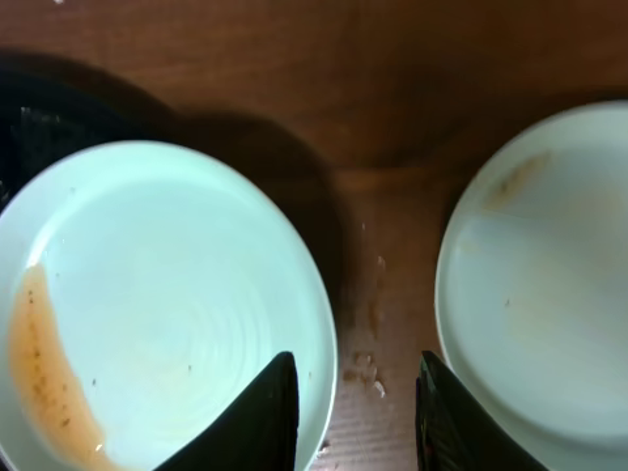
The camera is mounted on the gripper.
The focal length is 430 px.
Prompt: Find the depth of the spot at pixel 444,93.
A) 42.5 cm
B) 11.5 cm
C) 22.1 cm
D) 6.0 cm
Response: C) 22.1 cm

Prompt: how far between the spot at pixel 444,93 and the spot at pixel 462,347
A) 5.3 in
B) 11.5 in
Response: A) 5.3 in

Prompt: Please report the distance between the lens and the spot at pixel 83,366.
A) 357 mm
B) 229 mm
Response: B) 229 mm

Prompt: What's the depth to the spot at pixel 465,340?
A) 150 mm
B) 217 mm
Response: B) 217 mm

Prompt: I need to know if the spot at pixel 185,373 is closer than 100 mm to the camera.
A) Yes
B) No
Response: B) No

